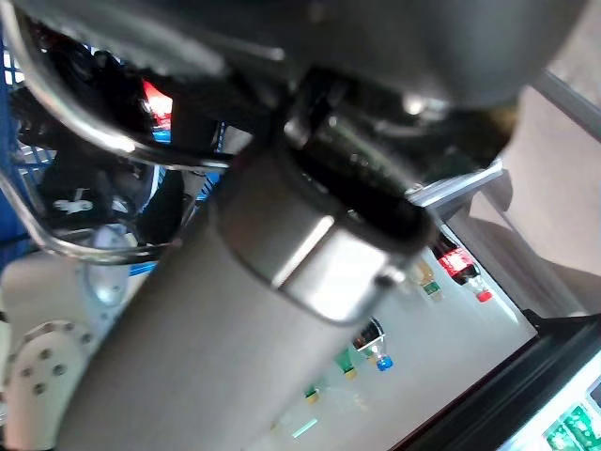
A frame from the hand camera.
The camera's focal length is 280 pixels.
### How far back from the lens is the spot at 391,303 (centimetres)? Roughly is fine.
77 centimetres.

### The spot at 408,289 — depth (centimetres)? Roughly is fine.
That's 79 centimetres.

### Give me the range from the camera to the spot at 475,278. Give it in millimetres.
I'd estimate 578 millimetres.

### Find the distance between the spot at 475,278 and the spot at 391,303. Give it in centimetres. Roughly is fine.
Best guess: 24 centimetres.

